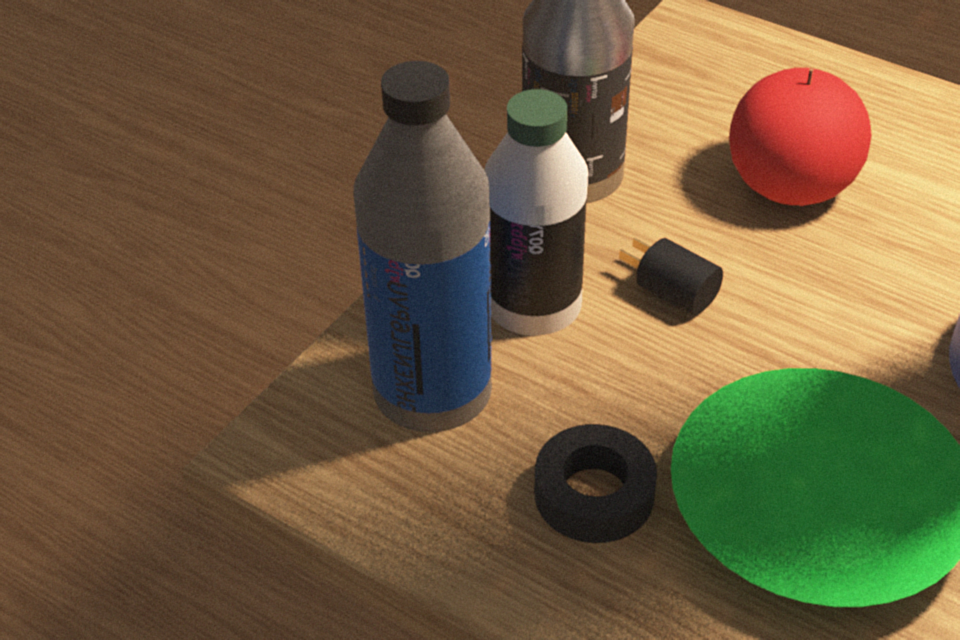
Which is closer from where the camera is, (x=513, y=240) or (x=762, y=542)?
(x=762, y=542)

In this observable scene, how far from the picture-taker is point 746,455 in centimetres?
74.6

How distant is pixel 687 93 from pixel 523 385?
0.280m

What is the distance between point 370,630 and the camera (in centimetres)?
177.7

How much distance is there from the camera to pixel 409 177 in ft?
2.164

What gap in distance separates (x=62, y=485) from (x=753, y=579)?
143.7cm

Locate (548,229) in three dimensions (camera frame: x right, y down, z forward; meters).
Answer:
(0.035, -0.046, 0.760)

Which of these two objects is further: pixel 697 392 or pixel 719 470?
pixel 697 392

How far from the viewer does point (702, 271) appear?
2.652 feet

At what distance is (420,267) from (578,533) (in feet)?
0.493

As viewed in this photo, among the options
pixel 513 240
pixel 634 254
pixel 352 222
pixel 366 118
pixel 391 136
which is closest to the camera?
pixel 391 136

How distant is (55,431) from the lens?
2.006m

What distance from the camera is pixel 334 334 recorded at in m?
0.817

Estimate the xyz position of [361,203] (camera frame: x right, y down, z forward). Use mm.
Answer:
(-54, -53, 678)

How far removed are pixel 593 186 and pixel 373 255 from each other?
23.1 cm

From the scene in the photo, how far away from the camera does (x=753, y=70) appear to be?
984 millimetres

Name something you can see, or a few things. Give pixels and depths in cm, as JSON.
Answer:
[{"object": "plate", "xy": [821, 486], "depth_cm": 73.3}]

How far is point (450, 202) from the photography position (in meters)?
0.667
